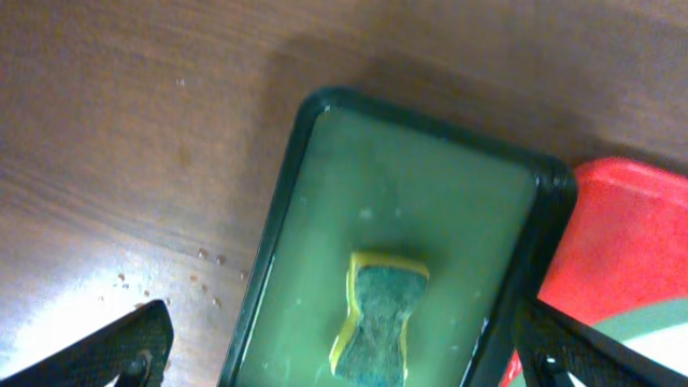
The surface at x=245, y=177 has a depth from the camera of 266 mm.
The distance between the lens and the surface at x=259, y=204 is 268 mm.
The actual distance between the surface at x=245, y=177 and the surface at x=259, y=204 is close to 23 mm.
